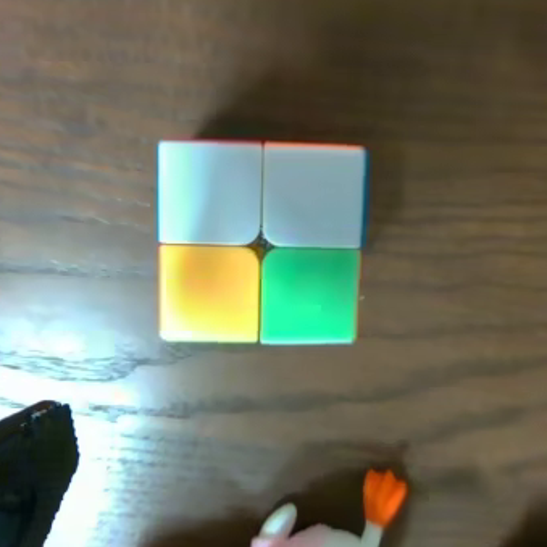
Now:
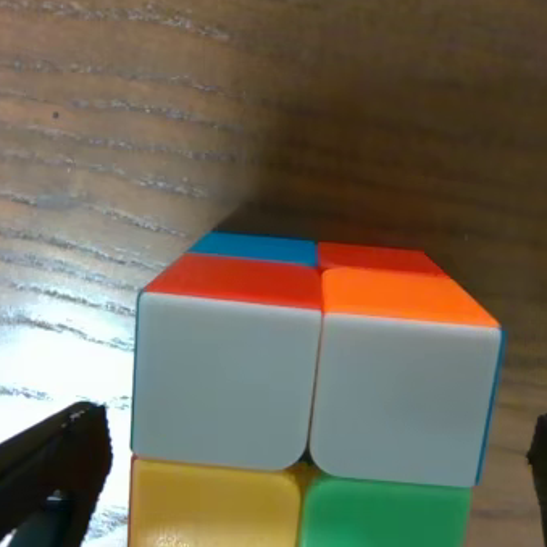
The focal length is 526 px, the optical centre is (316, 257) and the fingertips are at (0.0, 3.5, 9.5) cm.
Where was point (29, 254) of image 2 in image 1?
[63, 168]
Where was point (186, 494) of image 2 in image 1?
[191, 264]
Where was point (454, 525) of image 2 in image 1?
[349, 272]
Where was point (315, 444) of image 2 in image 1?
[265, 227]
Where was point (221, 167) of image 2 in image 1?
[193, 98]
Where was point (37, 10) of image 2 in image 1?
out of view
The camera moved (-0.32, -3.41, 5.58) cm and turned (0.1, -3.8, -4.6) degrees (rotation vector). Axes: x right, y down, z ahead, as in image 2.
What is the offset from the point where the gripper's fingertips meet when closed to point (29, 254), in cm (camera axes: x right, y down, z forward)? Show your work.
Match in image 1: (63, 168)
Lens distortion: small
Without the rotation = (63, 168) rotated by (-0.1, 3.8, 4.6) degrees = (112, 153)
Parallax in y = 153 - 254 = -101 px
Pixels from centre = 153 - 257 = -104 px
Depth = (focal length * move down - pixels from centre * move ahead) / parallax = (526 * (-3.41) - (-104) * 5.58) / (-101) = (-1793.66 - (-580.32)) / (-101) = -1213.34 / (-101) = 12.0 cm
Right of the camera = (x - centre x) * depth / focal length = (29 - 316) * 12.0 / 526 = -6.5 cm
Down from the camera = (y - centre y) * depth / focal length = (254 - 257) * 12.0 / 526 = -0.1 cm
From the fingertips = (right, down, depth) - fingertips = (-6.5, -0.1, 12.0) - (0.0, 3.5, 9.5) = (-6.5, -3.6, 2.5) cm
Between the fingers? no
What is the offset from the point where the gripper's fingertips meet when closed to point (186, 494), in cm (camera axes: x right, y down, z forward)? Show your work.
Match in image 1: (191, 264)
Lens distortion: small
Without the rotation = (191, 264) rotated by (-0.1, 3.8, 4.6) degrees = (227, 256)
Parallax in y = 256 - 494 = -238 px
Pixels from centre = 256 - 257 = -1 px
Depth = (focal length * move down - pixels from centre * move ahead) / parallax = (526 * (-3.41) - (-1) * 5.58) / (-238) = (-1793.66 - (-5.58)) / (-238) = -1788.08 / (-238) = 7.5 cm
Right of the camera = (x - centre x) * depth / focal length = (186 - 316) * 7.5 / 526 = -1.9 cm
Down from the camera = (y - centre y) * depth / focal length = (494 - 257) * 7.5 / 526 = 3.4 cm
From the fingertips = (right, down, depth) - fingertips = (-1.9, 3.4, 7.5) - (0.0, 3.5, 9.5) = (-1.9, -0.1, -2.0) cm
Between the fingers? yes
